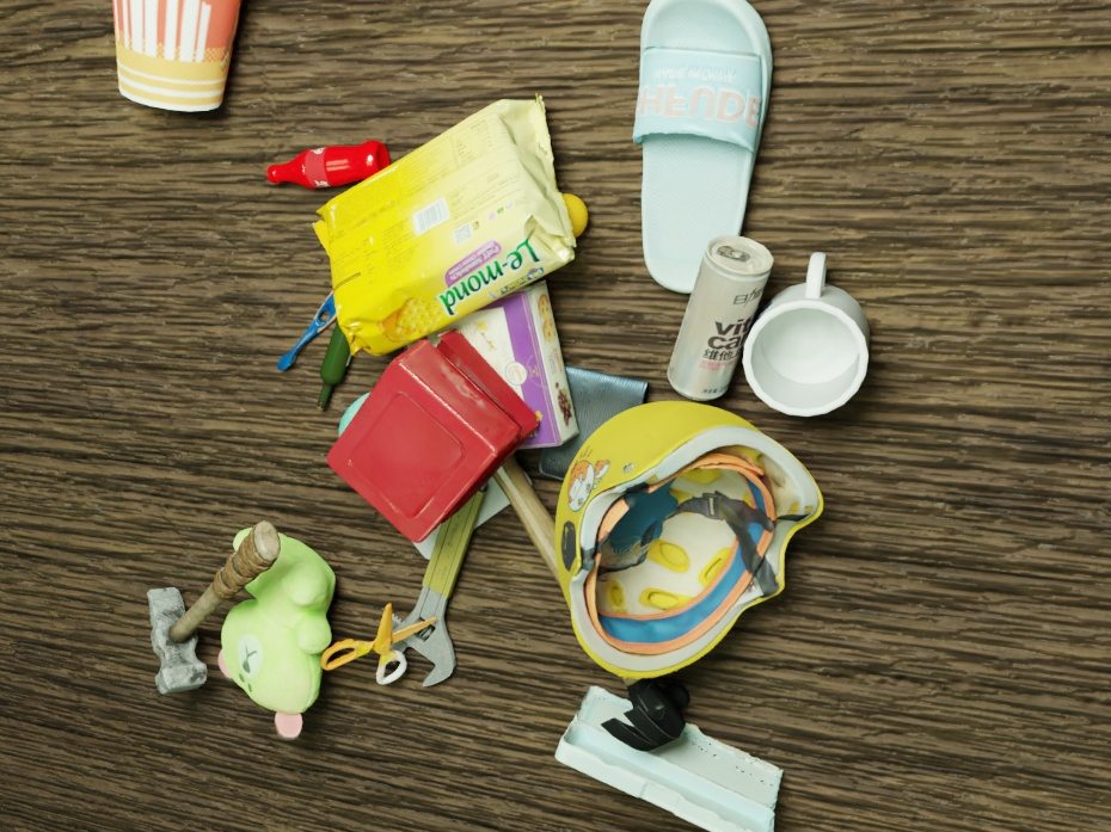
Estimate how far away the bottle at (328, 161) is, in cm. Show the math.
Opposite edges: (266, 176), (390, 158)
Real size ≈ 11.6 cm
Size in pixels = √((390 − 266)² + (176 − 158)²) = 125 px
Focal length ≈ 1100 px
Depth = focal length × real size / size in pixels = 1100 × 11.6 / 125 = 102.1 cm
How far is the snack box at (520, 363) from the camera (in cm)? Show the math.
Opposite edges: (492, 303), (561, 444)
Real size ≈ 14.4 cm
Size in pixels = √((561 − 492)² + (444 − 303)²) = 157 px
Depth = focal length × real size / size in pixels = 1100 × 14.4 / 157 = 100.9 cm
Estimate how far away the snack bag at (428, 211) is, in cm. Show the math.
Opposite edges: (333, 288), (555, 173)
Real size ≈ 21.6 cm
Size in pixels = √((555 − 333)² + (288 − 173)²) = 250 px
Depth = focal length × real size / size in pixels = 1100 × 21.6 / 250 = 95.0 cm
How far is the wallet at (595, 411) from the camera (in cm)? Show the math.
Opposite edges: (595, 371), (561, 480)
Real size ≈ 10.5 cm
Size in pixels = √((595 − 561)² + (480 − 371)²) = 114 px
Depth = focal length × real size / size in pixels = 1100 × 10.5 / 114 = 101.3 cm
